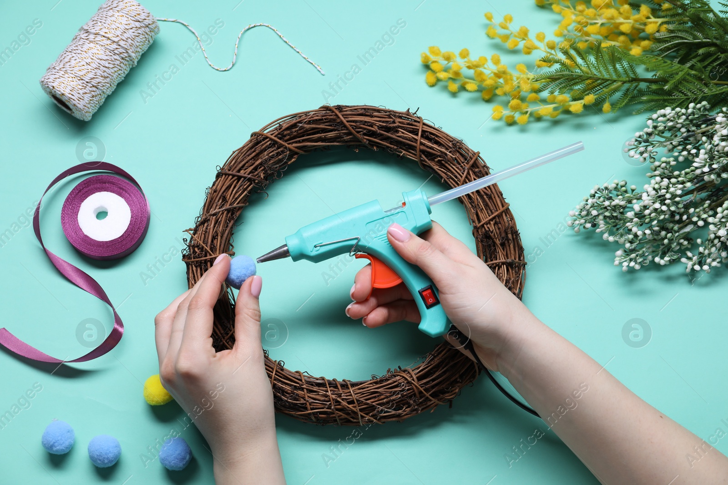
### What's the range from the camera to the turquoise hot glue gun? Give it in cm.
around 40 centimetres

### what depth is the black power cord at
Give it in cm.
around 42 centimetres

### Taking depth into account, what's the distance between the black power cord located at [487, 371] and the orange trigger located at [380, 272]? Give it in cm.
around 10 centimetres

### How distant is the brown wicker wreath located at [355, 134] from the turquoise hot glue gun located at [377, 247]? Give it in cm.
around 9 centimetres

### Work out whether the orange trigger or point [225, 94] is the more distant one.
point [225, 94]

